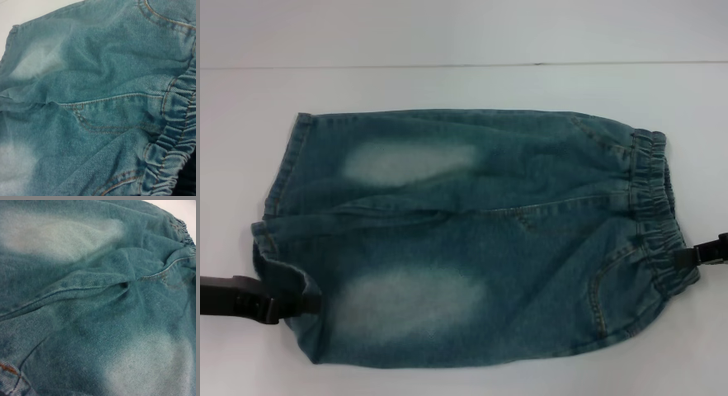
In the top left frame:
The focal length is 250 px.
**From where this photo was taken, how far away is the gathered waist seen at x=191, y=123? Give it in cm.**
21.7 centimetres

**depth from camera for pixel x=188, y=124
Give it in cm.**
21.9 centimetres

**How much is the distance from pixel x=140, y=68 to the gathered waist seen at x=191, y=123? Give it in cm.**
8.5 centimetres

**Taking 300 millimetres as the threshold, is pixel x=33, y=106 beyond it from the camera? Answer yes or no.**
yes

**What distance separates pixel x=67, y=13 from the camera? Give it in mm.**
427 millimetres

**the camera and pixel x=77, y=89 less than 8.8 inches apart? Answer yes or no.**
no

